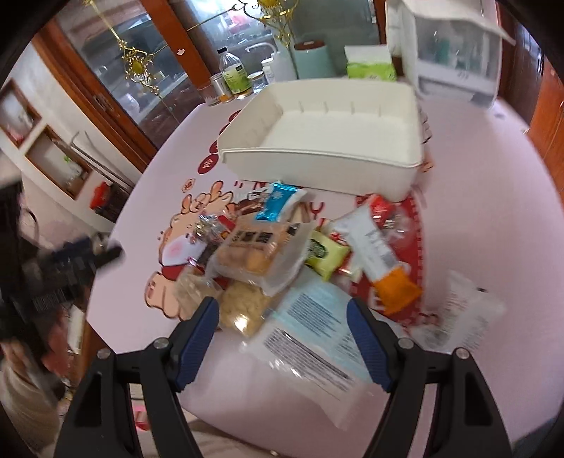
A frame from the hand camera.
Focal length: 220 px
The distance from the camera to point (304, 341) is 0.20 metres.
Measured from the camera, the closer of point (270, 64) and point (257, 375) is point (257, 375).
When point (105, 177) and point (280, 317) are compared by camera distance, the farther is point (105, 177).
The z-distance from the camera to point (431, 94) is 0.33 metres.
